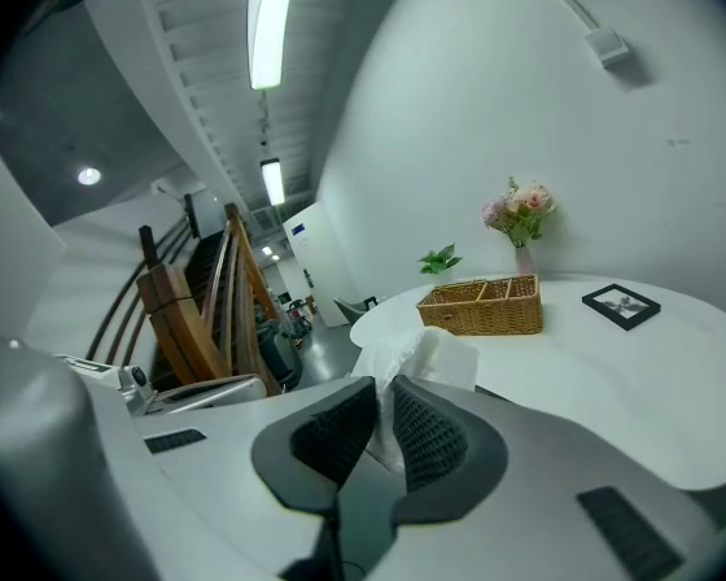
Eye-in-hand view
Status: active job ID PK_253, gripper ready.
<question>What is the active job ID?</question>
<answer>PK_253</answer>
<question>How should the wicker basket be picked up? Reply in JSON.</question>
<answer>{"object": "wicker basket", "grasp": "pinch the rim of one side wall", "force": "gentle but firm", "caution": "keep it level and avoid hitting the vase"}</answer>
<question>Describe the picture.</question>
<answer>A gripper holds a crumpled white tissue or cloth near a white table with a wicker basket, flowers and a small frame, with a wooden-railed staircase and a corridor behind.</answer>
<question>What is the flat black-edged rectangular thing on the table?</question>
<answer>A picture frame</answer>
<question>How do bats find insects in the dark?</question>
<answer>Many bats use echolocation, making high-pitched calls and listening for the echoes.</answer>
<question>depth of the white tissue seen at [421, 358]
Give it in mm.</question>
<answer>113 millimetres.</answer>
